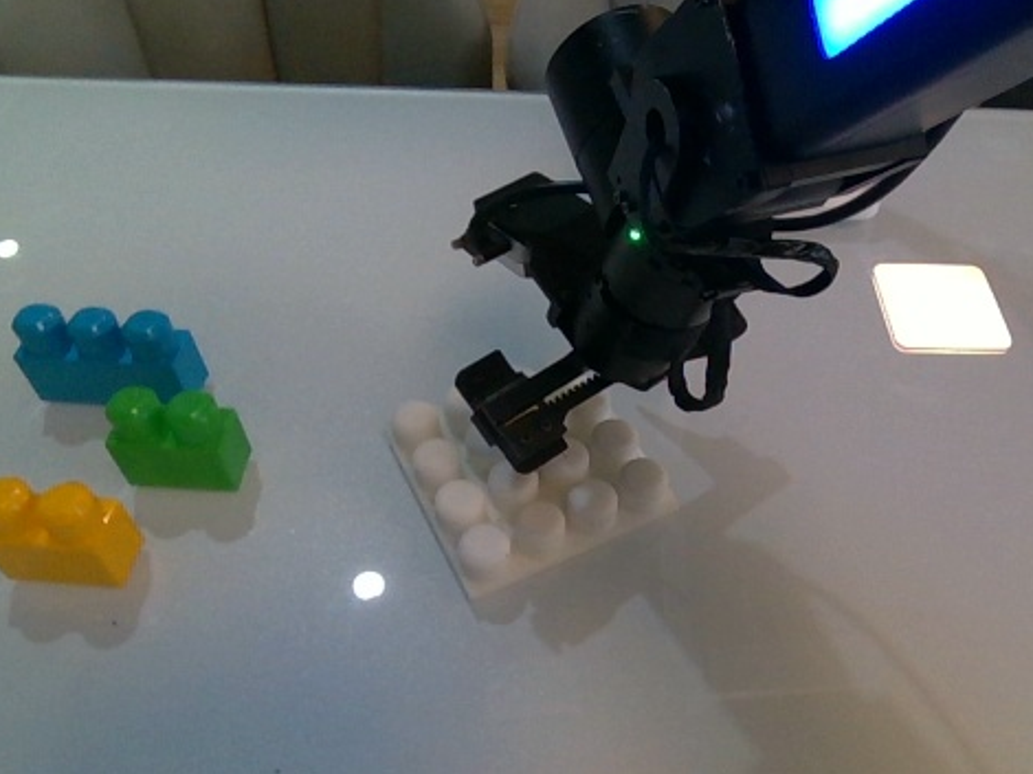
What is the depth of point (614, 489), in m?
0.477
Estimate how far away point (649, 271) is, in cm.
32.9
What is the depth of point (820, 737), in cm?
43.0
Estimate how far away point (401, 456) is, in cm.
50.6
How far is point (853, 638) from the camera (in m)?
0.461
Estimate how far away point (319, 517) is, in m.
0.502
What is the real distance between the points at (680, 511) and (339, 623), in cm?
19.8
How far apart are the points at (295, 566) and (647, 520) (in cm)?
20.1
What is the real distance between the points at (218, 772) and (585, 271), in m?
0.289
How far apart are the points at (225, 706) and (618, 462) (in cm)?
24.0
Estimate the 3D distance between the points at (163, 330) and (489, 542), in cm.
23.8
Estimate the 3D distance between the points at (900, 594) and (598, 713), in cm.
18.6
